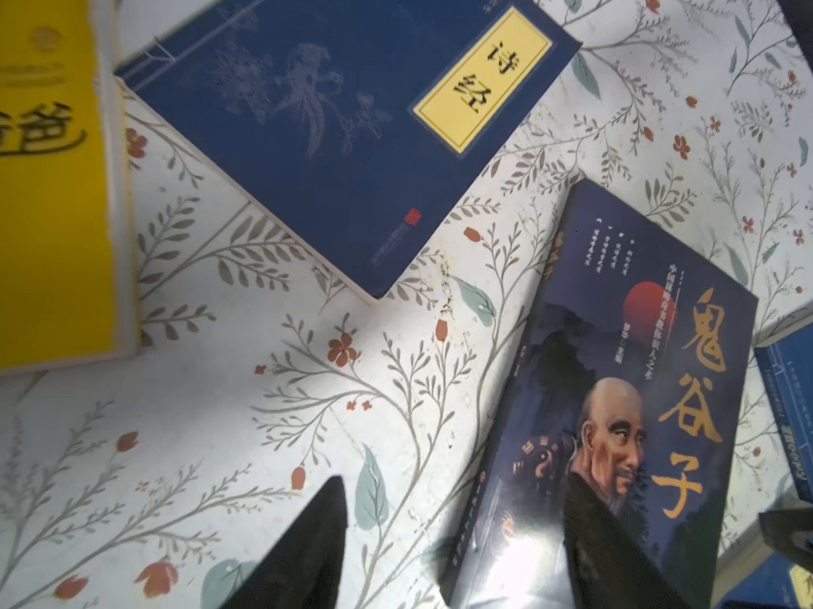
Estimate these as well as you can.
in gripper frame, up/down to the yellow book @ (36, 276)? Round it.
Jog 4 cm up.

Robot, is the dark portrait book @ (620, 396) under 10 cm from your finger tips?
No

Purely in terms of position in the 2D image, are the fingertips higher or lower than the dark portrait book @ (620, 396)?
The fingertips are lower in the 2D image.

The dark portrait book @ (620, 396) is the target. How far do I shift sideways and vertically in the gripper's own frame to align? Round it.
Go 9 cm to the right and 5 cm down.

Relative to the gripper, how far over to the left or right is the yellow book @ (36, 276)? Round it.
14 cm to the left, approximately.

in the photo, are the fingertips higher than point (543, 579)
Yes.

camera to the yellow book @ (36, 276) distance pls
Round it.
I'd say 12 cm.

